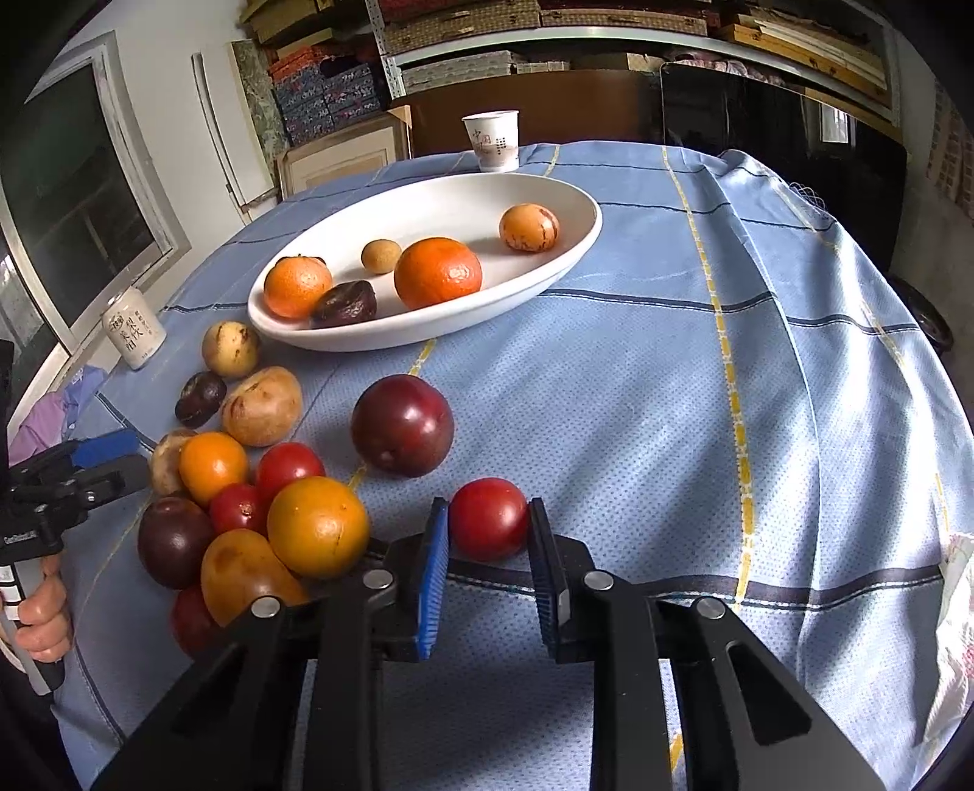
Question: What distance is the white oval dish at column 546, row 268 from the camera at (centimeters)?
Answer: 16.7 centimeters from the camera.

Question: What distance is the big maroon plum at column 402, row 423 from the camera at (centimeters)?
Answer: 13.0 centimeters from the camera.

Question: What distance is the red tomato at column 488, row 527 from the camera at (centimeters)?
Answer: 11.0 centimeters from the camera.

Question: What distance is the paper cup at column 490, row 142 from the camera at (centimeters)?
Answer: 38.3 centimeters from the camera.

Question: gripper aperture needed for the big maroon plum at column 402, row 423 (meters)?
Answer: My estimate is 0.039 meters.

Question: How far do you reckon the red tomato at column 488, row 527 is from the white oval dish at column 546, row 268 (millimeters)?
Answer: Somewhere around 122 millimeters.

